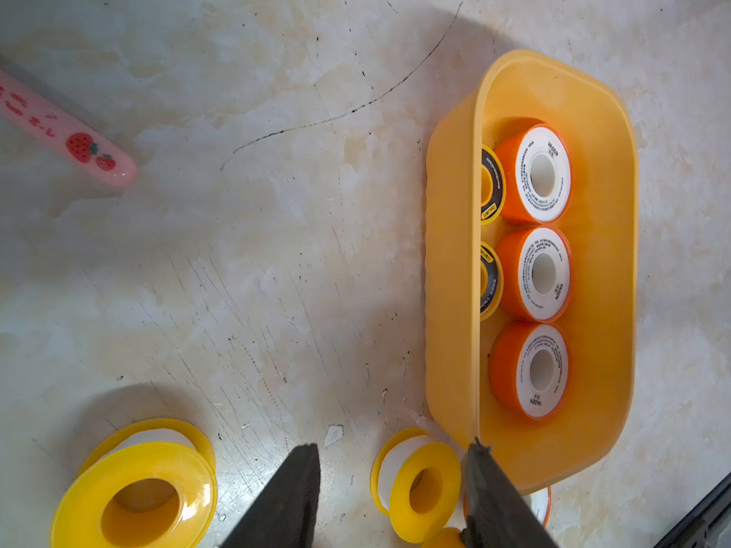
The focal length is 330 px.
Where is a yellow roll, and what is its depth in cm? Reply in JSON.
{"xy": [133, 515], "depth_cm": 15.2}
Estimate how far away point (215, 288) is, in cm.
17.0
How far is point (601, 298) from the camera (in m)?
0.259
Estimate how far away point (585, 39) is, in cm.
31.1
